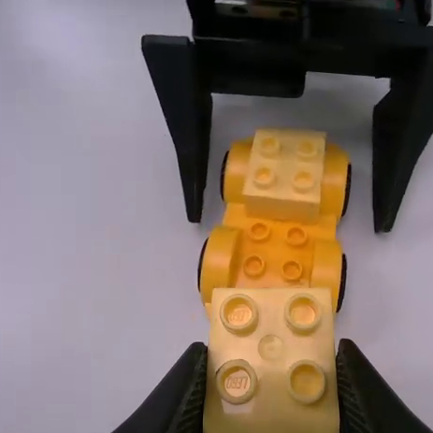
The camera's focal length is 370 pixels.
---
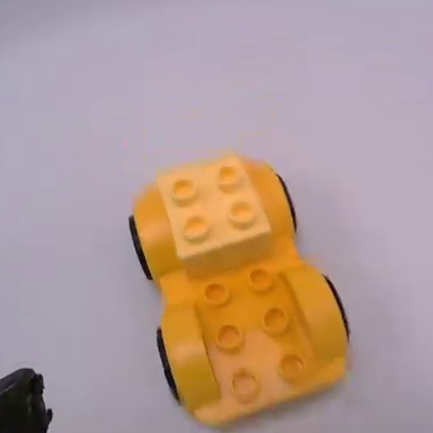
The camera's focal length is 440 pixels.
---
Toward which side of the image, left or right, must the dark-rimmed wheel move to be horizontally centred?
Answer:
Right
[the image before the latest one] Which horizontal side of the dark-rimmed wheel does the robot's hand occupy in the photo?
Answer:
Left
